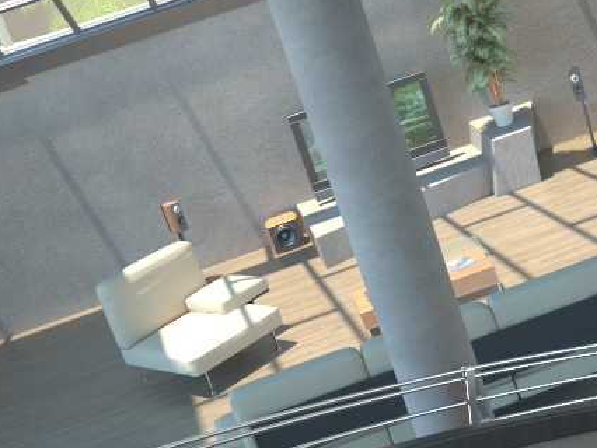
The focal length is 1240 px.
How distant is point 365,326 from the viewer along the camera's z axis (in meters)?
10.5

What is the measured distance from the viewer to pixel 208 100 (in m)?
13.8

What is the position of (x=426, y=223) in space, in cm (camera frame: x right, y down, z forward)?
(57, 0, 551)

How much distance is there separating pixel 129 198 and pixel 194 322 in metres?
3.20

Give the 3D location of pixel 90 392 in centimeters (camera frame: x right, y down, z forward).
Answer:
(-188, 153, 1163)

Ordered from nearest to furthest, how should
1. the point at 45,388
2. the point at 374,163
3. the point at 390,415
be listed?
the point at 374,163 < the point at 390,415 < the point at 45,388

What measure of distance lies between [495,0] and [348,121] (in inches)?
324

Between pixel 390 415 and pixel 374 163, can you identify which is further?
pixel 390 415

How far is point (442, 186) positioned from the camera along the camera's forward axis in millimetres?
13039

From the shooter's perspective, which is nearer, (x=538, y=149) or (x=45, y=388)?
(x=45, y=388)

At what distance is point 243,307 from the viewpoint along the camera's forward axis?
1111cm

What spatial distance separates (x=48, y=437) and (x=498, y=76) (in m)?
6.37

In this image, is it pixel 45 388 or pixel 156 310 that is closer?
pixel 156 310

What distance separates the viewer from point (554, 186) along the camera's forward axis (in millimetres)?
12766

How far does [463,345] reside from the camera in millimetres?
5650

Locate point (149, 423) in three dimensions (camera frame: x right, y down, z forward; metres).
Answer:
(-1.21, 1.64, 10.44)

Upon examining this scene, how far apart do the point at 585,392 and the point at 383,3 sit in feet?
21.5

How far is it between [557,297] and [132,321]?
14.9 ft

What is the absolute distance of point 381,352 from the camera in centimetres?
786

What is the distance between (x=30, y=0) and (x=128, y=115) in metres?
2.57

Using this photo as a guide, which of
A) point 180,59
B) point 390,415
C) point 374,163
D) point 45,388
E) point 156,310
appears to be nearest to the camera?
point 374,163

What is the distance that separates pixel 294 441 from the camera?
7898 millimetres

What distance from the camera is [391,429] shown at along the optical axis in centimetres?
802
